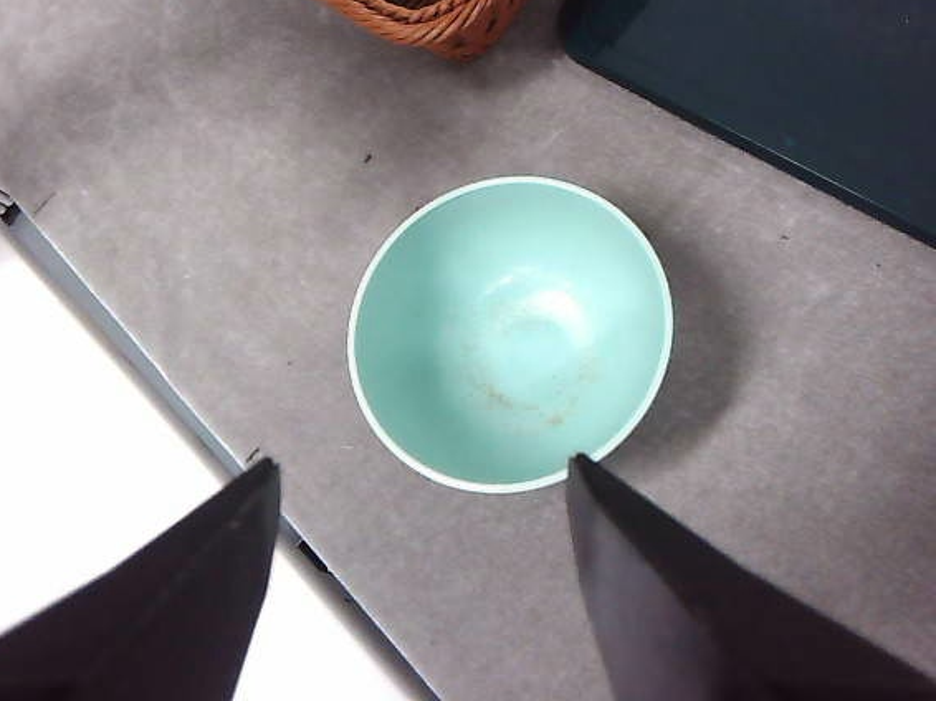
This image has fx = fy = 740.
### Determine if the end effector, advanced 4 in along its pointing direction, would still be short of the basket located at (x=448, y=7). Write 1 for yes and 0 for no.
1

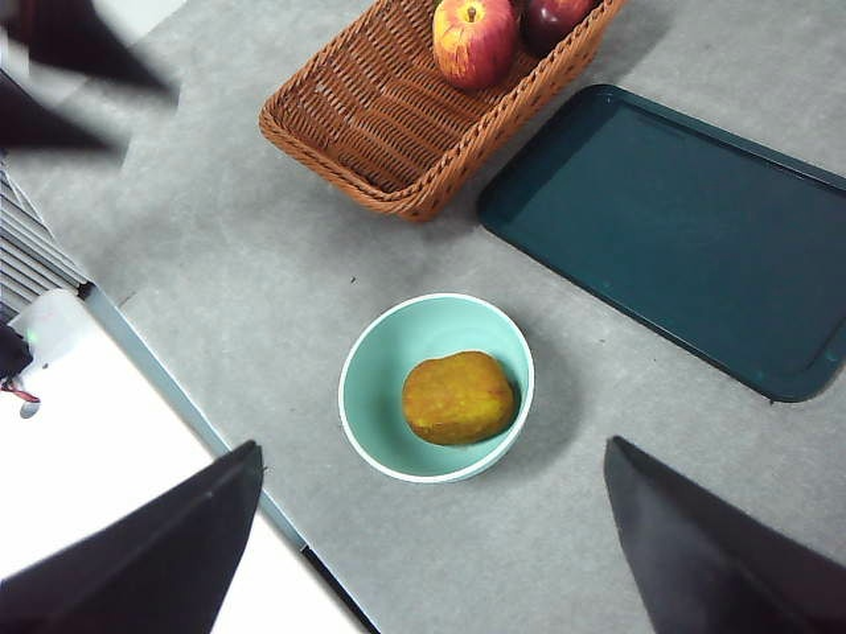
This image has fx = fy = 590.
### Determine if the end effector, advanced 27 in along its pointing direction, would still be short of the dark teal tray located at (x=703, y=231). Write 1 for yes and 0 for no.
0

